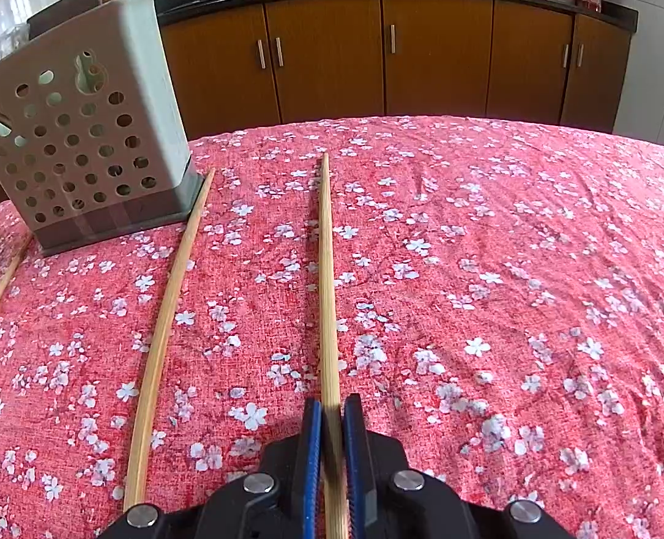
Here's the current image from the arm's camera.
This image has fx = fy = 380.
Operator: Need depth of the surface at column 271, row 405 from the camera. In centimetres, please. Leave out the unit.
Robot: 13.2
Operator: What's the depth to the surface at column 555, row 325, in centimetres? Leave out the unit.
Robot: 14.7
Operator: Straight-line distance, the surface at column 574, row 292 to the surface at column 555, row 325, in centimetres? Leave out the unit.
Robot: 2.9
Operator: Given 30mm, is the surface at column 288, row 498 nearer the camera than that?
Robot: No.
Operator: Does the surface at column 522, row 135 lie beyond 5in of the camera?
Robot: Yes.
